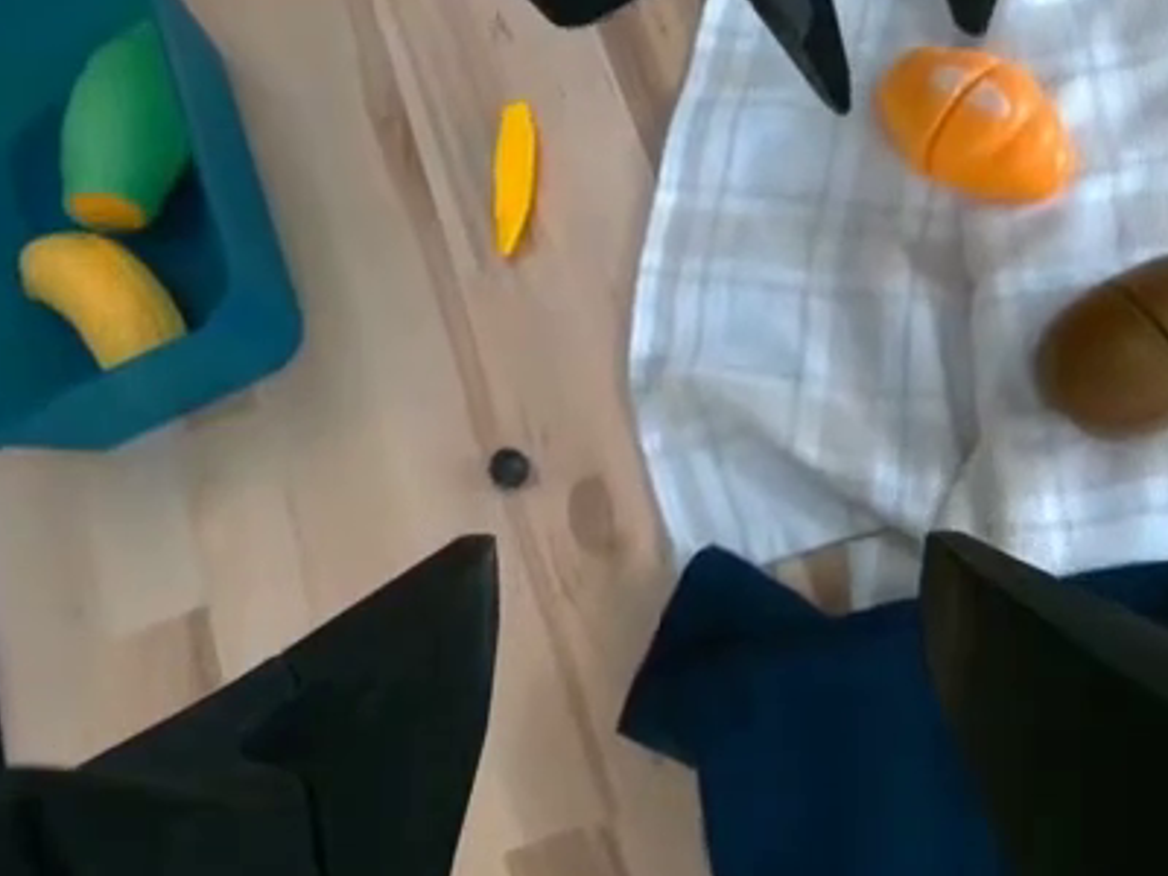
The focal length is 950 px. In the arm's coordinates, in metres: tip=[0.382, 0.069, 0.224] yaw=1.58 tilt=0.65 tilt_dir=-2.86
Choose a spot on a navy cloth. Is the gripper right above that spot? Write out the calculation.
Navy cloth: pixel (778, 699)
Spot straight below the gripper: (792, 629)
Gap right in the picture ≈ -0.004 m
Gap up in the picture ≈ -0.021 m
Picture right, in the arm's axes = (cos(yaw), sin(yaw)) = (cos(1.58), sin(1.58)) = (-0.009, 1.000)
Picture up, in the arm's axes = (-sin(yaw), cos(yaw)) = (-1.000, -0.009)
Move = gap right × picture right + gap up × picture up = -0.004 × (-0.009, 1.000) + (-0.021) × (-1.000, -0.009) = (0.021, -0.004) m
Target = tip + move = (0.382, 0.069) + (0.021, -0.004) = (0.403, 0.065) m
Distance to move = √(0.021² + (-0.004)²) = 0.021 m
Lined up (within 0.02 m)? 0.021 ≥ 0.02, so no
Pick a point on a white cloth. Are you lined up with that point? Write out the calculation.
White cloth: pixel (851, 296)
Spot straight below the gripper: (792, 629)
Gap right in the picture ≈ 0.025 m
Gap up in the picture ≈ 0.121 m
Picture right, in the arm's axes = (cos(yaw), sin(yaw)) = (cos(1.58), sin(1.58)) = (-0.009, 1.000)
Picture up, in the arm's axes = (-sin(yaw), cos(yaw)) = (-1.000, -0.009)
Move = gap right × picture right + gap up × picture up = 0.025 × (-0.009, 1.000) + 0.121 × (-1.000, -0.009) = (-0.121, 0.024) m
Target = tip + move = (0.382, 0.069) + (-0.121, 0.024) = (0.261, 0.093) m
Distance to move = √((-0.121)² + 0.024²) = 0.123 m
Lined up (within 0.02 m)? 0.123 ≥ 0.02, so no
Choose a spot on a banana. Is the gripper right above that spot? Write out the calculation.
Banana: pixel (91, 278)
Spot straight below the gripper: (792, 629)
Gap right in the picture ≈ -0.262 m
Gap up in the picture ≈ 0.132 m
Picture right, in the arm's axes = (cos(yaw), sin(yaw)) = (cos(1.58), sin(1.58)) = (-0.009, 1.000)
Picture up, in the arm's axes = (-sin(yaw), cos(yaw)) = (-1.000, -0.009)
Move = gap right × picture right + gap up × picture up = -0.262 × (-0.009, 1.000) + 0.132 × (-1.000, -0.009) = (-0.130, -0.263) m
Target = tip + move = (0.382, 0.069) + (-0.130, -0.263) = (0.252, -0.194) m
Distance to move = √((-0.130)² + (-0.263)²) = 0.293 m
Lined up (within 0.02 m)? 0.293 ≥ 0.02, so no
